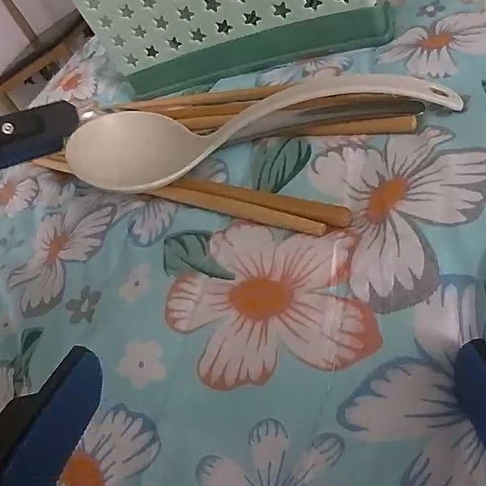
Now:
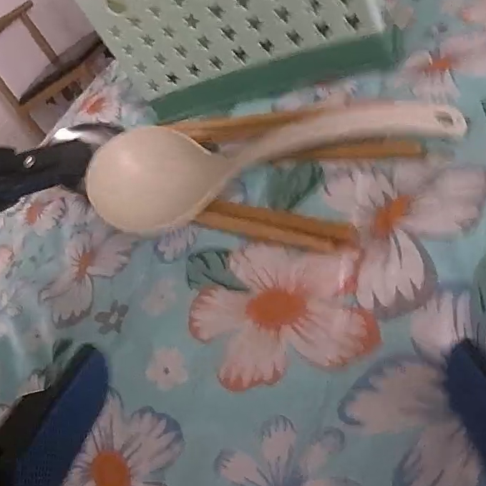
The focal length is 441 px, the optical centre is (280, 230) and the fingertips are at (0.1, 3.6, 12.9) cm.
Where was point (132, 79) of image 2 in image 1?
[110, 53]
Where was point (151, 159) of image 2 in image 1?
[128, 135]
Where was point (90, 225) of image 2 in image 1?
[63, 207]
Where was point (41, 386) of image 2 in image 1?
[15, 381]
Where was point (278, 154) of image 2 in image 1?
[262, 131]
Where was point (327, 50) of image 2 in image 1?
[316, 24]
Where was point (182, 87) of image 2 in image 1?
[161, 61]
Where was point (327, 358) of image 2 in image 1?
[322, 356]
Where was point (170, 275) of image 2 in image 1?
[146, 259]
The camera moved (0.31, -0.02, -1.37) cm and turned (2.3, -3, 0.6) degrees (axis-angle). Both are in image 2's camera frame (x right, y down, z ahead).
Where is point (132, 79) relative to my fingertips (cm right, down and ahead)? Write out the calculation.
Same point in image 1: (110, 53)
Lens distortion: too large to triangulate
Depth by eye ~ 29.0 cm
Right of the camera ~ -10.6 cm
Down from the camera ~ -10.8 cm
From the fingertips = (right, down, depth) - fingertips = (-10.6, -10.8, 29.0) - (0.1, 3.6, 12.9) = (-10.7, -14.4, 16.1) cm
Between the fingers? no
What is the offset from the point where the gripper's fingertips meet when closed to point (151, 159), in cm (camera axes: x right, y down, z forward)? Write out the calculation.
Same point in image 1: (128, 135)
Lens distortion: too large to triangulate
Depth by eye ~ 20.5 cm
Right of the camera ~ -6.3 cm
Down from the camera ~ -3.4 cm
From the fingertips = (right, down, depth) - fingertips = (-6.3, -3.4, 20.5) - (0.1, 3.6, 12.9) = (-6.4, -7.0, 7.6) cm
Between the fingers? no
